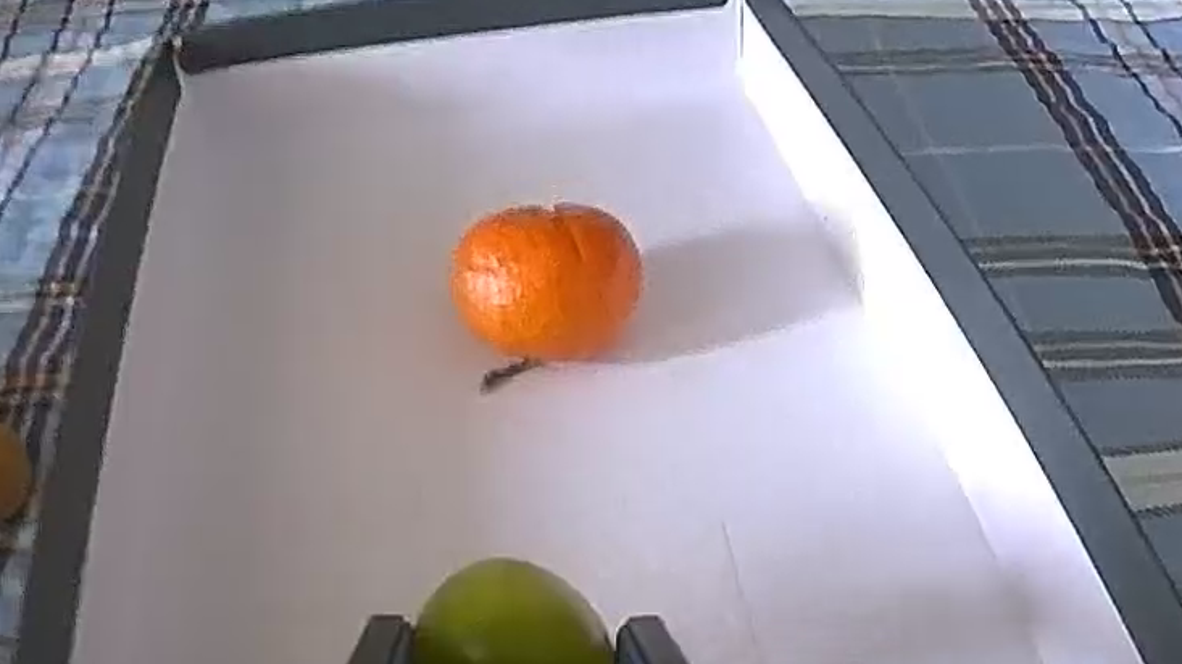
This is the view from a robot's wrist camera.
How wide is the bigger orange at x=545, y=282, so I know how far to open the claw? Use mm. 40
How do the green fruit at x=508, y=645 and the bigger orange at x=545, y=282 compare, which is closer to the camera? green fruit
